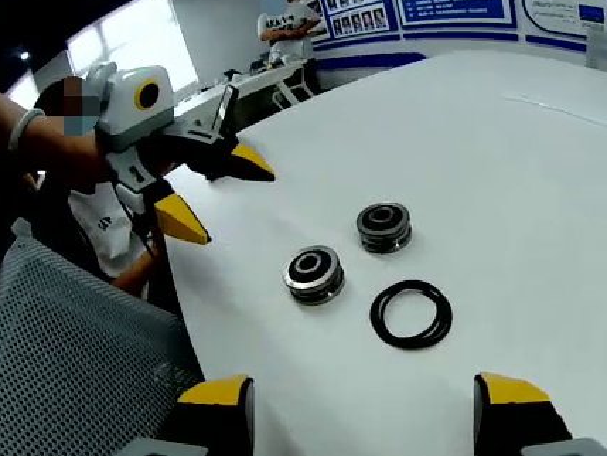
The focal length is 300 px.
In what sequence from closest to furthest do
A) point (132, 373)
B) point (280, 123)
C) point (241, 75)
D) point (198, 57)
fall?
1. point (132, 373)
2. point (280, 123)
3. point (241, 75)
4. point (198, 57)

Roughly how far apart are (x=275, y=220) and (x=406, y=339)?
188 millimetres

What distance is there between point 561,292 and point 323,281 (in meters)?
0.156

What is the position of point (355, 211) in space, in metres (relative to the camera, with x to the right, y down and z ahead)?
(0.047, -0.015, 0.270)

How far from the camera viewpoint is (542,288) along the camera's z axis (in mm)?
140

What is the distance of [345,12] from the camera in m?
2.628

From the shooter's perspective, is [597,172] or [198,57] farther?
[198,57]

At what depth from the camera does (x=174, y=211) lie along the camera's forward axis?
0.213m

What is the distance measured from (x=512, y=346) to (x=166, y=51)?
4398 mm

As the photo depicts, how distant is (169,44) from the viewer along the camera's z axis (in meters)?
3.183

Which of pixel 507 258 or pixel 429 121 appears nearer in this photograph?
pixel 507 258

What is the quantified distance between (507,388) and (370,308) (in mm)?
116

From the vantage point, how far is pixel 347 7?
2572mm

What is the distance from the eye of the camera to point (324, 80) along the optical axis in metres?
3.594

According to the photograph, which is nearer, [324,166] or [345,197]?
[345,197]

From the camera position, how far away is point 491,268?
169mm

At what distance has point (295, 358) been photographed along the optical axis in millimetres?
172

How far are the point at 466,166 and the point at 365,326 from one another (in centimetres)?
20.4

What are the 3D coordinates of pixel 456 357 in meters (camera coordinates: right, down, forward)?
(0.079, 0.070, 0.135)

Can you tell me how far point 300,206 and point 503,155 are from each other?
22.8cm

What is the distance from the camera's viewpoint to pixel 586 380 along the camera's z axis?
0.283ft

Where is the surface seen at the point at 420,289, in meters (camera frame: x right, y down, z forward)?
(0.073, 0.039, 0.175)

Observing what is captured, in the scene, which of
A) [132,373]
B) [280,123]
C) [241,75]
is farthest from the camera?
[241,75]
